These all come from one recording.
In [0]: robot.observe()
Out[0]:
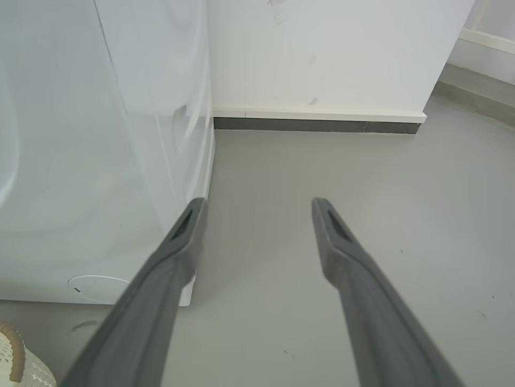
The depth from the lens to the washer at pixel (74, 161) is 21.4 centimetres.
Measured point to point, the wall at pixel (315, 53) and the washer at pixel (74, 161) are 68.0 centimetres apart.
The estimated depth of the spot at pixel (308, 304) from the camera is 47.8 centimetres.
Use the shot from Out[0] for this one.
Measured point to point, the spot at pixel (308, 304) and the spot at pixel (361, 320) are 44.7 centimetres apart.
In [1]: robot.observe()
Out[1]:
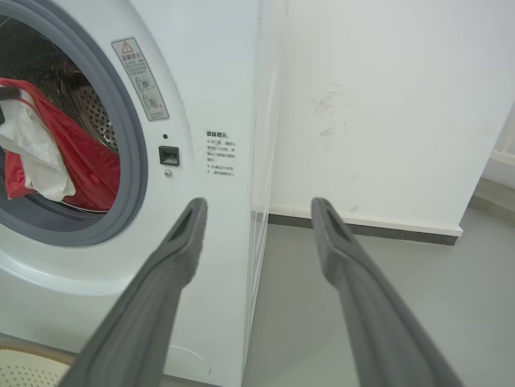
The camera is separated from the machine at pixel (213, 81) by 23.7 centimetres.
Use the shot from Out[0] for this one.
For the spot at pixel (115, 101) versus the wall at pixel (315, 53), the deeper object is the wall at pixel (315, 53).
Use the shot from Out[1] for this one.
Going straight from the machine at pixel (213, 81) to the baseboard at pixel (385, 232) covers 89.8 centimetres.
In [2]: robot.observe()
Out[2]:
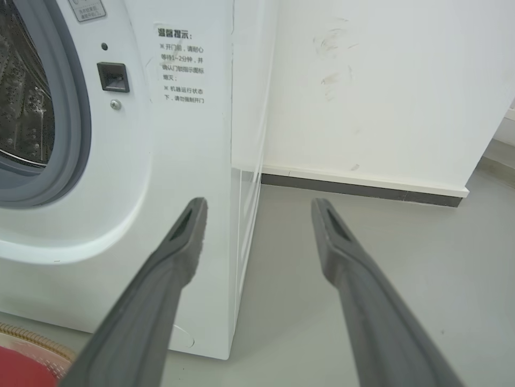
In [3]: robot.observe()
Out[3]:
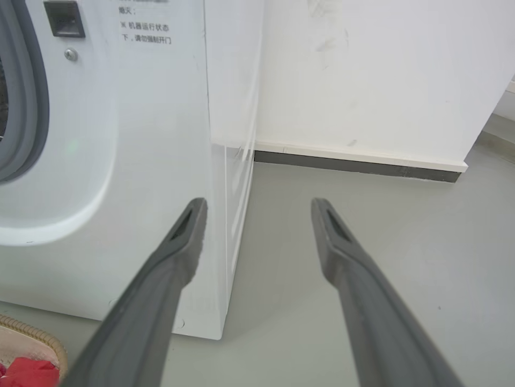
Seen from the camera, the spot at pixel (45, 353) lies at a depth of 33.5 centimetres.
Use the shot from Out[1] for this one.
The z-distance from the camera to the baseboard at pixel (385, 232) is 94.7 centimetres.
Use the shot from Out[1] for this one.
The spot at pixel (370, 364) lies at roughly 6.3 centimetres from the camera.
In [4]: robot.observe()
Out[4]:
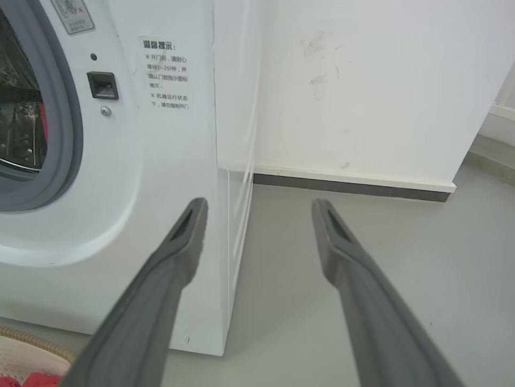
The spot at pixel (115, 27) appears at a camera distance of 17.4 centimetres.
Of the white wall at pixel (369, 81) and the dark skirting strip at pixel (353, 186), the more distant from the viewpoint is the dark skirting strip.
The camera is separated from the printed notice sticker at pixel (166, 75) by 19.0 centimetres.
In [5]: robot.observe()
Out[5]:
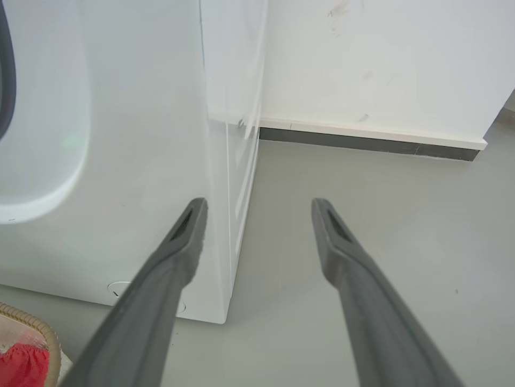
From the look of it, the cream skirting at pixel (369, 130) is 77.5 centimetres from the camera.
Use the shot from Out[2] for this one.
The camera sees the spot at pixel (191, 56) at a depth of 17.3 centimetres.
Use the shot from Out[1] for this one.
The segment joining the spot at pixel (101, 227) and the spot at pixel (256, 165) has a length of 24.1 centimetres.
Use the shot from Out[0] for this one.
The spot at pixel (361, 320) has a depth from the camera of 6.8 centimetres.
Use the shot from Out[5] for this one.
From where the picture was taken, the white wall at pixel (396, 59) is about 65.0 centimetres away.
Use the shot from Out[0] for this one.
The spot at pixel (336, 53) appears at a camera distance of 70.6 centimetres.
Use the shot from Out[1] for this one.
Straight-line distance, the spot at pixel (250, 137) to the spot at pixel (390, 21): 67.0 centimetres.
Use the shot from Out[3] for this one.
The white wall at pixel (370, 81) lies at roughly 70.5 centimetres from the camera.
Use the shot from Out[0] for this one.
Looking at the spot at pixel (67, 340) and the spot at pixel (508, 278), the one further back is the spot at pixel (508, 278).
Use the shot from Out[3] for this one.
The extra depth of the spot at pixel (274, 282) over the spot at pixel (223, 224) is 25.8 centimetres.
